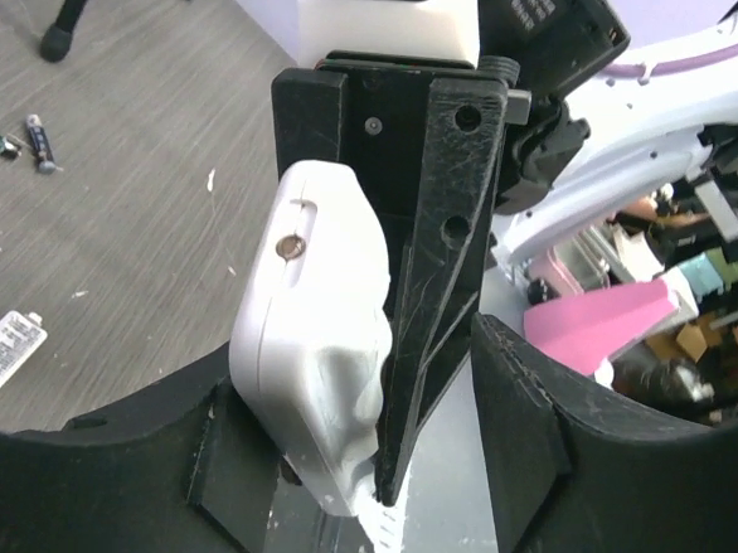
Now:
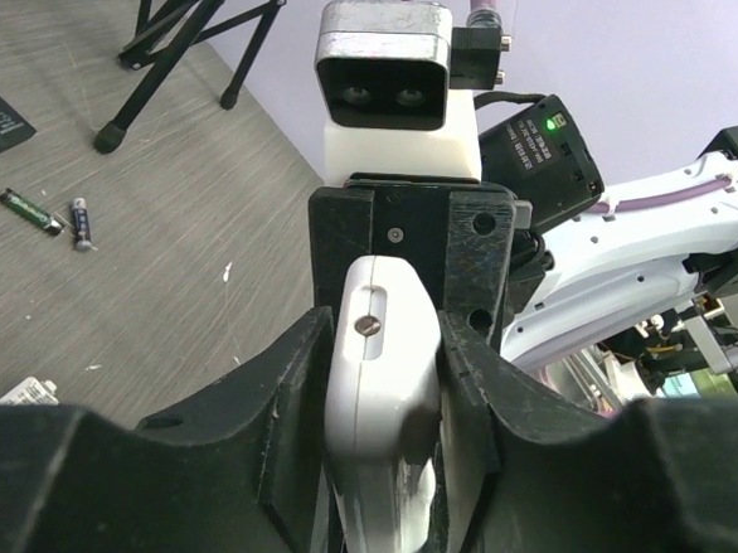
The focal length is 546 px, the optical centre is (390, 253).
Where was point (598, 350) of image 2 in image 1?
[607, 225]
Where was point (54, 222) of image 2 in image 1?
[9, 144]
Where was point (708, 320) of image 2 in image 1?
[721, 183]
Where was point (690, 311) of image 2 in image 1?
[702, 178]
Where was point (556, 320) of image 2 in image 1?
[565, 202]
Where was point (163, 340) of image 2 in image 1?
[150, 258]
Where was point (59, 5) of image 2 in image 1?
out of view
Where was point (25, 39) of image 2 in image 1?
out of view
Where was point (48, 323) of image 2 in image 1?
[22, 253]
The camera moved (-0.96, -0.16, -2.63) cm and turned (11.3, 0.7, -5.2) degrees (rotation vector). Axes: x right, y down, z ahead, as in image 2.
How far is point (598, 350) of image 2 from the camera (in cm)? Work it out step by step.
Match in image 1: (607, 225)
Lens distortion: small
Without the rotation = (607, 225) rotated by (-11.3, -0.7, 5.2) degrees = (599, 353)
Disparity in y = 353 - 350 = 3 px, too small to triangulate
Depth ~ 135.4 cm
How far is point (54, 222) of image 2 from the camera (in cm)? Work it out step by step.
Match in image 1: (9, 144)
Lens distortion: small
Without the rotation = (9, 144) rotated by (-11.3, -0.7, 5.2) degrees = (15, 219)
Disparity in x = 15 - 54 = -39 px
Pixels from centre = 15 - 390 = -375 px
Depth = (focal length * move right - pixels from centre * move ahead) / disparity = (546 * (-0.96) - (-375) * (-2.63)) / (-39) = (-524.16 - 986.25) / (-39) = -1510.41 / (-39) = 38.7 cm
